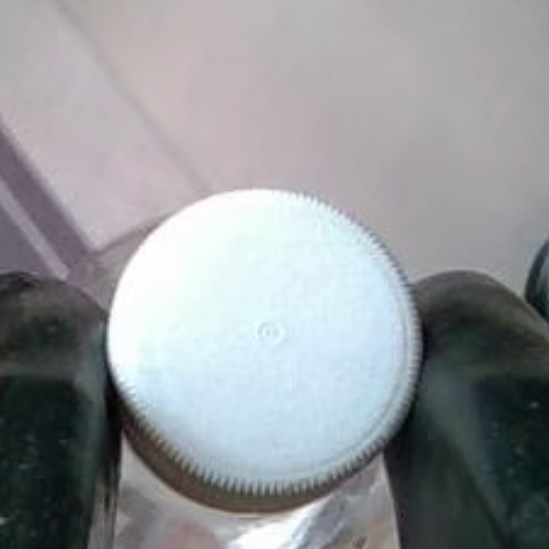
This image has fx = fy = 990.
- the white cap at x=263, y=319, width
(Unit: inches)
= 1.0
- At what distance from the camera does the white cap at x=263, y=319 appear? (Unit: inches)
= 3.4
